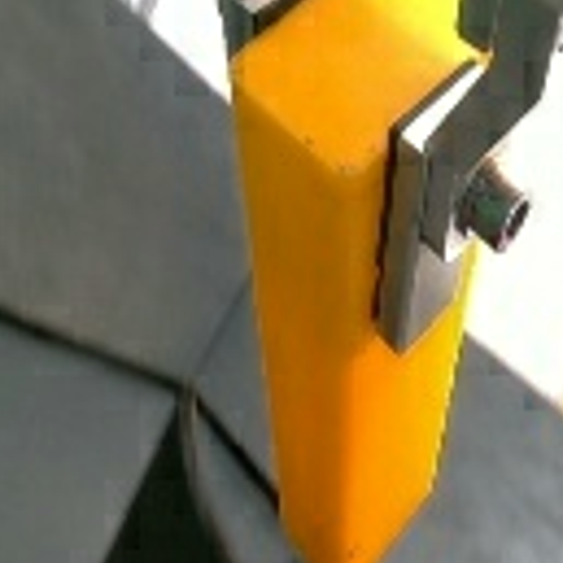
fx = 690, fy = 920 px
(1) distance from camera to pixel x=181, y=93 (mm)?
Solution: around 552 mm
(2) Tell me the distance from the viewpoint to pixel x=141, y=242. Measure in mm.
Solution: around 491 mm
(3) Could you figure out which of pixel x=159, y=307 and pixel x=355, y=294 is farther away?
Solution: pixel x=159, y=307
